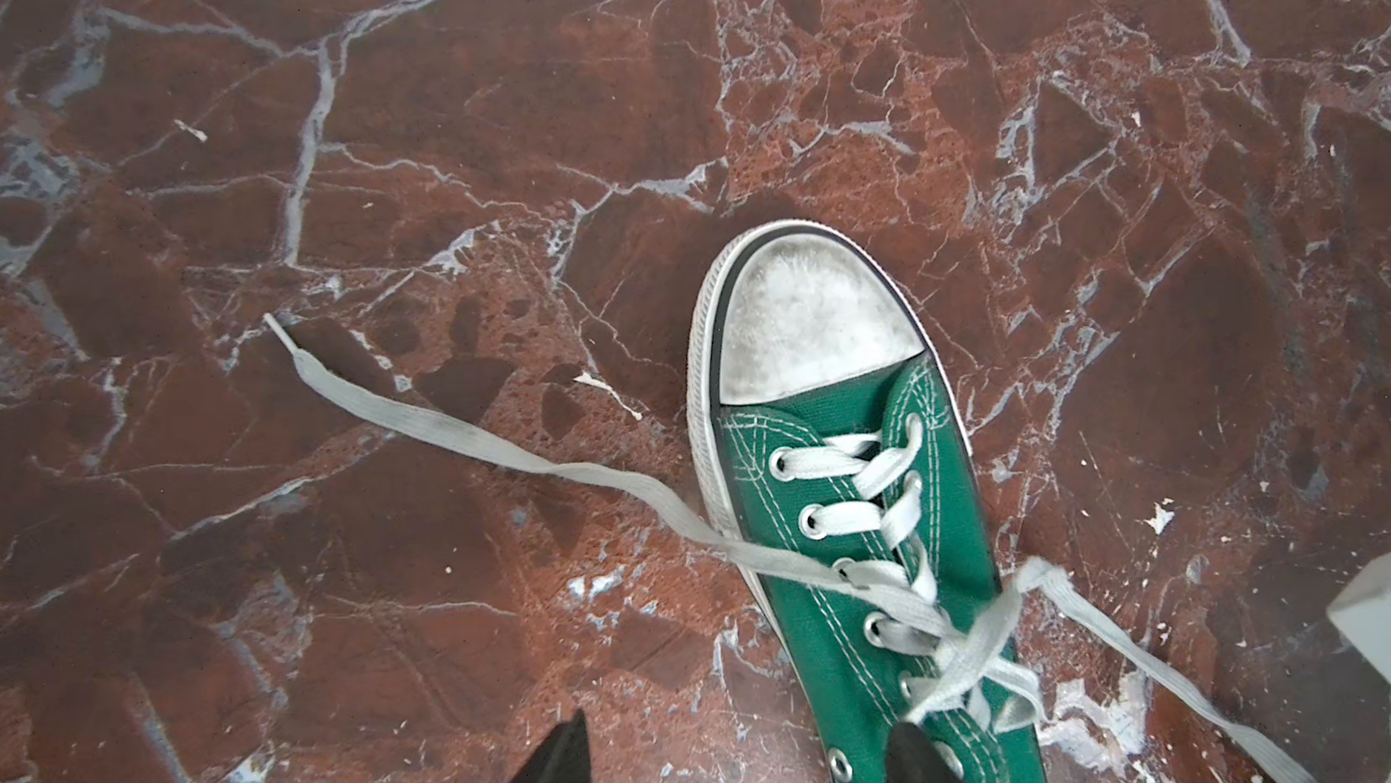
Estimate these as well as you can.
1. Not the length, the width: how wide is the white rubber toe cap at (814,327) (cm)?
5.7
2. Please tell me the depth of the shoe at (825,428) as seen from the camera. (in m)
0.174
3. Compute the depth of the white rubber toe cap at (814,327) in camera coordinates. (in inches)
6.9
